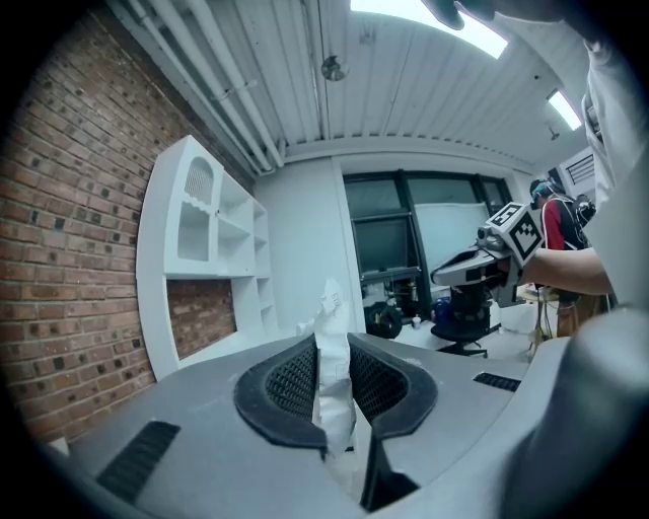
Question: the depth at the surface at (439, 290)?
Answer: 1960mm

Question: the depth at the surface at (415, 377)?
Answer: 50mm

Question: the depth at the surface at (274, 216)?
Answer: 1763mm

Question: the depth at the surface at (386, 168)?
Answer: 2136mm

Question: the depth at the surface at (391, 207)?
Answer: 2235mm

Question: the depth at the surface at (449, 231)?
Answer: 2086mm

